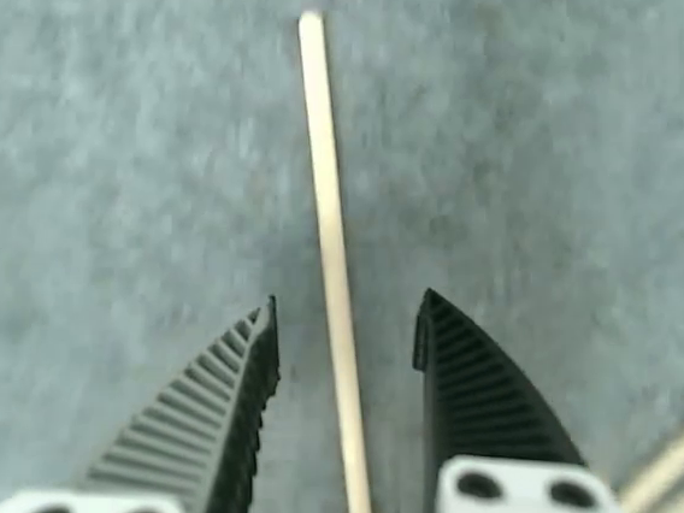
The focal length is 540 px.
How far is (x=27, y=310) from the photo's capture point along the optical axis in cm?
12.7

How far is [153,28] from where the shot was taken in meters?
0.13

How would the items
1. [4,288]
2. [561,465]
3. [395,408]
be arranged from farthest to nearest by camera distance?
[395,408] > [4,288] > [561,465]

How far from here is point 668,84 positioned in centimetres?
15.4

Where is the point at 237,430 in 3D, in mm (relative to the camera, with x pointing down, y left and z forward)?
(29, 17, 92)

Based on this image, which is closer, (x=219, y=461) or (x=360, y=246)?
(x=219, y=461)

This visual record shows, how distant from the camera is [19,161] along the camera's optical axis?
12.4 centimetres

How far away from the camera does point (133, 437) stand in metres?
0.09

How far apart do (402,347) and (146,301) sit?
0.07 metres

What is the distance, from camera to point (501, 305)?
0.15 meters

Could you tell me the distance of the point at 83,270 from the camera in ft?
0.42

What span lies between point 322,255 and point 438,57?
0.06 meters

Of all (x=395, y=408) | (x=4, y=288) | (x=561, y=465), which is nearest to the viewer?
(x=561, y=465)

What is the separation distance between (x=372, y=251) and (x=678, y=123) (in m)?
0.10

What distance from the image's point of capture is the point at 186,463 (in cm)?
8.1

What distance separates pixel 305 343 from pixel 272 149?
0.164ft

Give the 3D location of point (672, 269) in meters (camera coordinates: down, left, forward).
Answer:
(0.004, -0.096, 0.160)

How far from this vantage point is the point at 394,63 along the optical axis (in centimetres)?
13.8

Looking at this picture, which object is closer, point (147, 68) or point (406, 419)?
point (147, 68)

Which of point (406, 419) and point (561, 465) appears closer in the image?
point (561, 465)

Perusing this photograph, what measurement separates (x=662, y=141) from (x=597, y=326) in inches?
2.20

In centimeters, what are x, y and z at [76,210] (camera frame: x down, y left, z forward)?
(-1.1, 6.2, 12.7)

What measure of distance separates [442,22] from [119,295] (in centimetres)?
10.5
